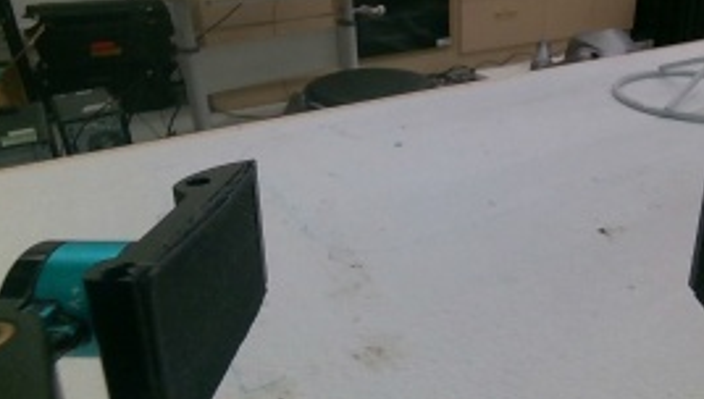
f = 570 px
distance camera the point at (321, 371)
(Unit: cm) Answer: 19.1 cm
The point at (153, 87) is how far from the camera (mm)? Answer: 2368 mm
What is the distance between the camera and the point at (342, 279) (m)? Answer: 0.237 m
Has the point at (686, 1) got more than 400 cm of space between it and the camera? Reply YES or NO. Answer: NO
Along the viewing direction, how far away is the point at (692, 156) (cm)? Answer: 31.7 cm
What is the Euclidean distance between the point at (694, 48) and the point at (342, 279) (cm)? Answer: 53.1 cm
